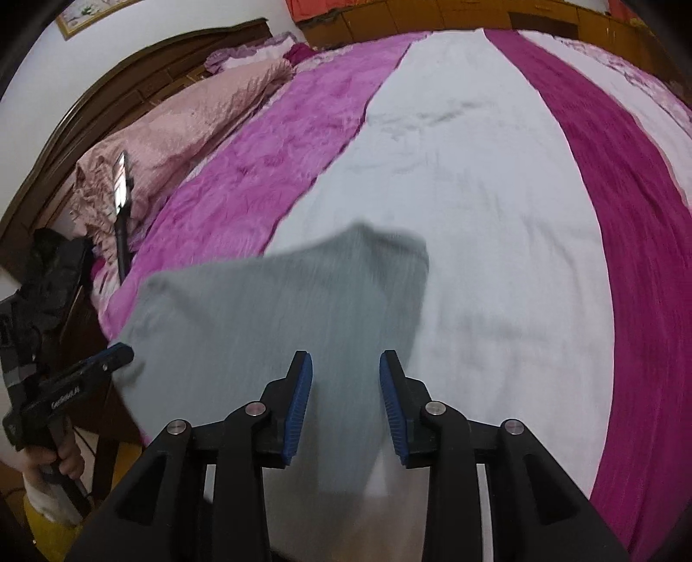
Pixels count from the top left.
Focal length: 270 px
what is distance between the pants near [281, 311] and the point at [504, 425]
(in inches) It's about 6.1in.
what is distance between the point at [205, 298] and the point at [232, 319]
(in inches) It's about 1.6in.
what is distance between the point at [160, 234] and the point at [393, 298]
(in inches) It's about 17.1in.
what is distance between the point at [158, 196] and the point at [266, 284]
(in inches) It's about 19.6in.
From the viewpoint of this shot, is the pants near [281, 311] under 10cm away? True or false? False
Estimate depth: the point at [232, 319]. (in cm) Estimated at 19.8cm.
